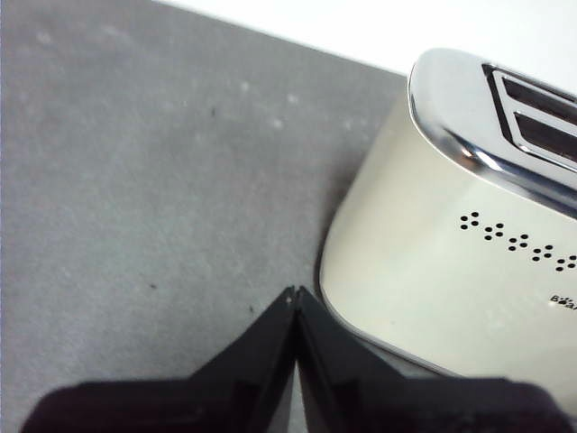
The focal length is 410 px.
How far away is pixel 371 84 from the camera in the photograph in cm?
64.6

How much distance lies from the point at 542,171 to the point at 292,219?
0.23 metres

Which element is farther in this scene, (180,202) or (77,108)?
(77,108)

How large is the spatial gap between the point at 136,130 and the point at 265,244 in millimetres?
181

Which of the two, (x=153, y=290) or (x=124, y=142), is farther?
(x=124, y=142)

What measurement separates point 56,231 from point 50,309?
66 millimetres

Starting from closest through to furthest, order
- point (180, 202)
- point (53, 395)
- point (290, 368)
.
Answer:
point (53, 395), point (290, 368), point (180, 202)

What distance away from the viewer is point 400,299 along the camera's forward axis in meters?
0.26

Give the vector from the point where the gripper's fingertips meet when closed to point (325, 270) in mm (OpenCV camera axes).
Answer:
(23, 14, 180)

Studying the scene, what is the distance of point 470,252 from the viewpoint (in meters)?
0.22

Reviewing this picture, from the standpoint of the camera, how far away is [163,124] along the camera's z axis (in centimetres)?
42.8

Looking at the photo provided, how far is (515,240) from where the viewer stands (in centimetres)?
20.7

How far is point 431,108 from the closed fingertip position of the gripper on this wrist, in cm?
13.0

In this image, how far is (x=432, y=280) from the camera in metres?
0.24

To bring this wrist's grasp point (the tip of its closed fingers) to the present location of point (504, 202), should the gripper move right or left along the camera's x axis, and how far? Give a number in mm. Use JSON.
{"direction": "right", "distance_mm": 100}

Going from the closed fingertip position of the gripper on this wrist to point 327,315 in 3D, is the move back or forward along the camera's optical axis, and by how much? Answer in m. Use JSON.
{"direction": "back", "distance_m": 0.024}

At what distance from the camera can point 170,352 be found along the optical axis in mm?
270

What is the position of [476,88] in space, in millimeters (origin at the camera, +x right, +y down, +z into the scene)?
(104, -74, 237)

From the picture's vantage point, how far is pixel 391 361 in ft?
1.02

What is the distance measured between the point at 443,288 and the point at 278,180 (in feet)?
0.73

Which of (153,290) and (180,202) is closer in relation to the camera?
(153,290)

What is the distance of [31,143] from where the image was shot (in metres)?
0.36

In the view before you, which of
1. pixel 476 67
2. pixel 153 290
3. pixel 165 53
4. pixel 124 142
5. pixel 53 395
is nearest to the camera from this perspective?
pixel 53 395

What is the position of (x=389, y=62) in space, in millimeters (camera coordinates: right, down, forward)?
(163, -267, 710)

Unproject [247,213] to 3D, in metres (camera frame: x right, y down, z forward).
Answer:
(-0.044, -0.003, 0.376)

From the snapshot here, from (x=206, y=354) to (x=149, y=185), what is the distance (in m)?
0.17

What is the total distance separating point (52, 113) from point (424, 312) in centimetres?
37.5
